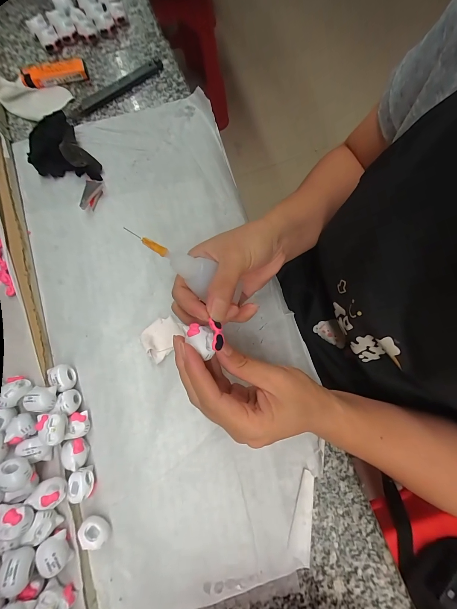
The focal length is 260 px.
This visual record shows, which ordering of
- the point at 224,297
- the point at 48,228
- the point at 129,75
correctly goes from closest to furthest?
the point at 224,297 < the point at 48,228 < the point at 129,75

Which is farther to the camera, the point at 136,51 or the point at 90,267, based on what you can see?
the point at 136,51

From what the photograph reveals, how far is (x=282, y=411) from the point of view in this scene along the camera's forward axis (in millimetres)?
171

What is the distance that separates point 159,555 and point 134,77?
20.71 inches

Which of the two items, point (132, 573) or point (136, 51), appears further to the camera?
point (136, 51)

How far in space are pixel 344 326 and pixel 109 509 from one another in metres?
0.271

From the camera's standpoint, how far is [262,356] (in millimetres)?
261

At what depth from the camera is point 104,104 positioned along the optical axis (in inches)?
13.02

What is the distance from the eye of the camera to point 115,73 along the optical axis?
0.345 m

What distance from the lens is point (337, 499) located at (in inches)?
9.26

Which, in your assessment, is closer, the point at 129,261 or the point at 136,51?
the point at 129,261

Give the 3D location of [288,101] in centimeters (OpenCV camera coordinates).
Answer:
(28.9, -98.2, 125.3)

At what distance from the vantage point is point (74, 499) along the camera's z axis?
217 millimetres

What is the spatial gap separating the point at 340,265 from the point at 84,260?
26.5 cm

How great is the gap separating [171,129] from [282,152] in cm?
141.0

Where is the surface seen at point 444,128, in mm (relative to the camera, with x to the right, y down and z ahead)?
(140, -114, 168)

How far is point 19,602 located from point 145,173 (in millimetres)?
389

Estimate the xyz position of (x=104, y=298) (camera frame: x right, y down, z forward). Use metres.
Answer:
(-0.129, -0.006, 0.271)

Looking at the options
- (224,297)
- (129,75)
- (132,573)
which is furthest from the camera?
(129,75)

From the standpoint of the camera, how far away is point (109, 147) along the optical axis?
1.034ft

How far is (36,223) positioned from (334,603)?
46.8 centimetres

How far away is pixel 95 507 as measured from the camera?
0.232 meters

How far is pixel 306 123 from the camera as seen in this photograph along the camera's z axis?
145.3cm
